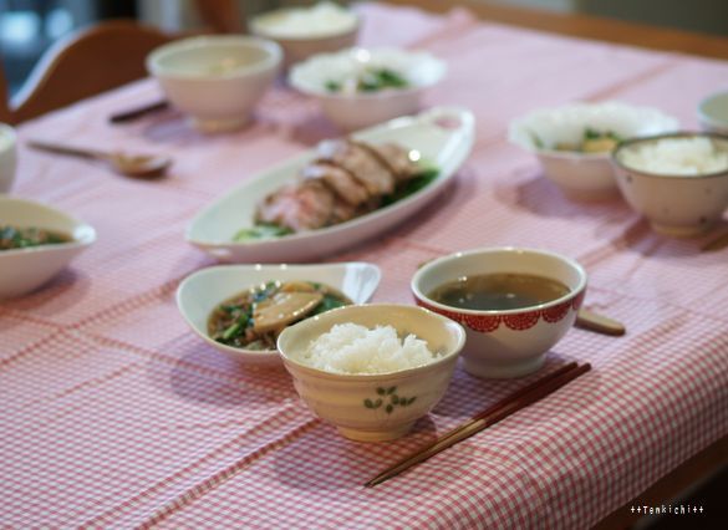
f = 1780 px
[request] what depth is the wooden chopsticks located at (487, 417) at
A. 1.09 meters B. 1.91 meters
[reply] A
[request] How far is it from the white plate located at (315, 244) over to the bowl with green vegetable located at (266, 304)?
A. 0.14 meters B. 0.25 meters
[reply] A
